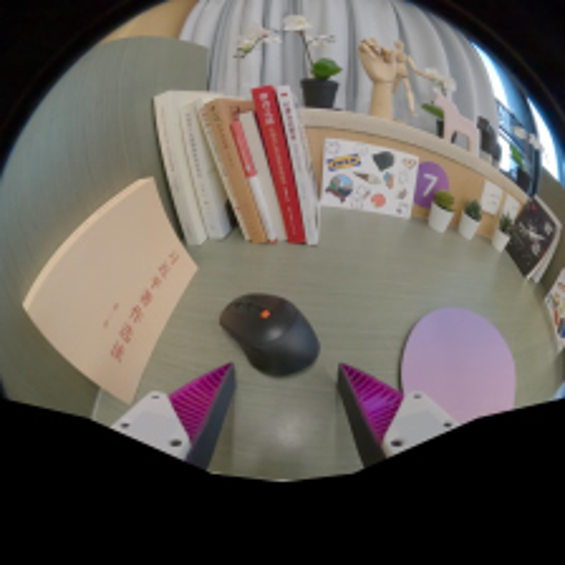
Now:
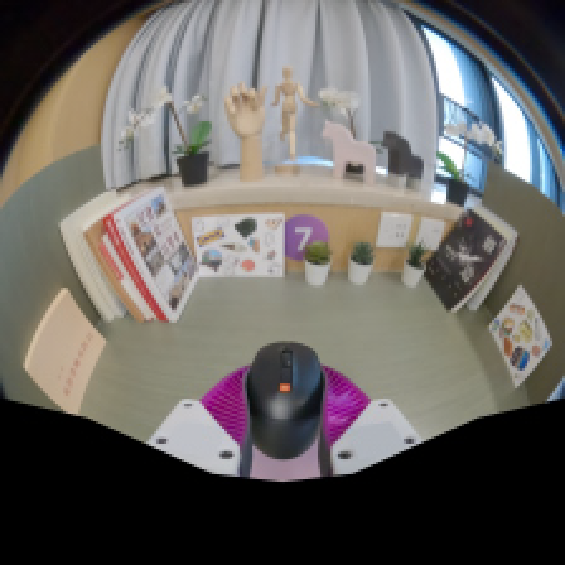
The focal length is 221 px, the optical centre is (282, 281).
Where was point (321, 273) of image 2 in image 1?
[445, 220]
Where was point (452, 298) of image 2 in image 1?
[526, 267]
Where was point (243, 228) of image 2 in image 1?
[380, 160]
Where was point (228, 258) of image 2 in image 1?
[359, 189]
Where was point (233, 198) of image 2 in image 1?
[375, 128]
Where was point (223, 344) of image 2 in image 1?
[386, 271]
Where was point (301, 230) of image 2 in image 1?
[429, 177]
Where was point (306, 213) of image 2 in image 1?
[435, 161]
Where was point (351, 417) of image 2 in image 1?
on the gripper
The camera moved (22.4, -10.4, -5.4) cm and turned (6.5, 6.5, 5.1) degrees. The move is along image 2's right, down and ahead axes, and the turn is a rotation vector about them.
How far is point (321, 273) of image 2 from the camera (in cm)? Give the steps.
Same point in image 1: (445, 220)
Lens distortion: too large to triangulate
Estimated depth ≈ 48.3 cm
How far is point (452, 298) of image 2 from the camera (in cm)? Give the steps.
Same point in image 1: (526, 267)
Lens distortion: too large to triangulate
Estimated depth ≈ 41.7 cm
